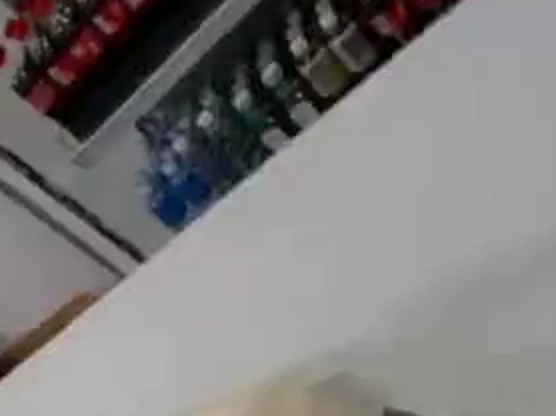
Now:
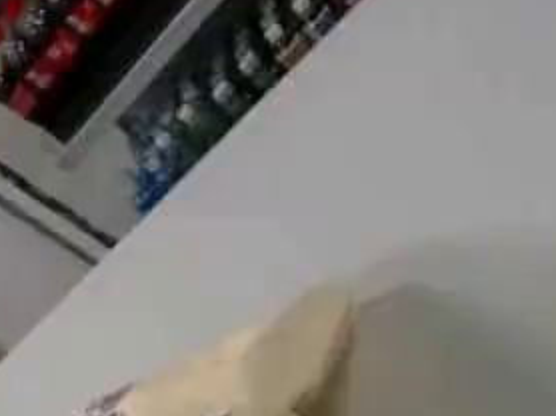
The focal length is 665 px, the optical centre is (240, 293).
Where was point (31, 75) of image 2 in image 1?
[52, 71]
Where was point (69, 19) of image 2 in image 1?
[95, 19]
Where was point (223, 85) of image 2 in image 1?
[243, 93]
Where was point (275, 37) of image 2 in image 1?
[299, 49]
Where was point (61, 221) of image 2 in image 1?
[72, 217]
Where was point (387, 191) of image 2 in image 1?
[436, 245]
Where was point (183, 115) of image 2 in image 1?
[201, 120]
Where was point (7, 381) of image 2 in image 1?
[26, 385]
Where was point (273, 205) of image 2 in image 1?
[315, 242]
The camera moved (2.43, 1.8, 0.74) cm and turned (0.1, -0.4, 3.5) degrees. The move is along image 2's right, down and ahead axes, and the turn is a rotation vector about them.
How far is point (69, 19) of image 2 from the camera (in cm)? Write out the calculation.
Same point in image 1: (95, 19)
Lens distortion: small
Without the rotation = (95, 19) rotated by (-0.1, 0.4, -3.5) degrees = (84, 30)
Parallax in x = 84 - 69 = 15 px
Pixels from centre = 84 - 240 = -156 px
Depth = (focal length · move right - pixels from centre · move ahead) / parallax = (665 · 2.43 - (-156) · 0.74) / 15 = (1615.95 - (-115.44)) / 15 = 1731.39 / 15 = 115.4 cm
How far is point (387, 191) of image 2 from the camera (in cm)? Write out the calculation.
Same point in image 1: (436, 245)
Lens distortion: small
Without the rotation = (436, 245) rotated by (-0.1, 0.4, -3.5) degrees = (438, 234)
Parallax in x = 438 - 387 = 51 px
Pixels from centre = 438 - 240 = 198 px
Depth = (focal length · move right - pixels from centre · move ahead) / parallax = (665 · 2.43 - 198 · 0.74) / 51 = (1615.95 - 146.52) / 51 = 1469.43 / 51 = 28.8 cm
